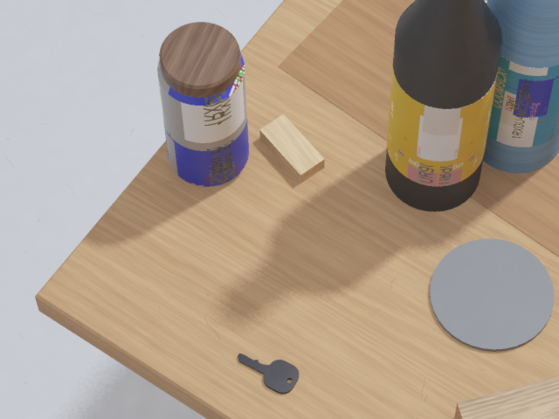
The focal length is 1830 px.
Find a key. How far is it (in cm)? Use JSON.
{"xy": [274, 374], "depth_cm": 136.7}
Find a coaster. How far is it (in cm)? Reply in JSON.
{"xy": [492, 295], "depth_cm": 139.6}
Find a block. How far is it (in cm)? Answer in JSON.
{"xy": [292, 148], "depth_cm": 145.2}
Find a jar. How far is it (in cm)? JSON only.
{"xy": [203, 103], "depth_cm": 134.0}
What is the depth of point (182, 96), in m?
1.341
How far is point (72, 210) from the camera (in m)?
2.467
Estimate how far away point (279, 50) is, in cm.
151.5
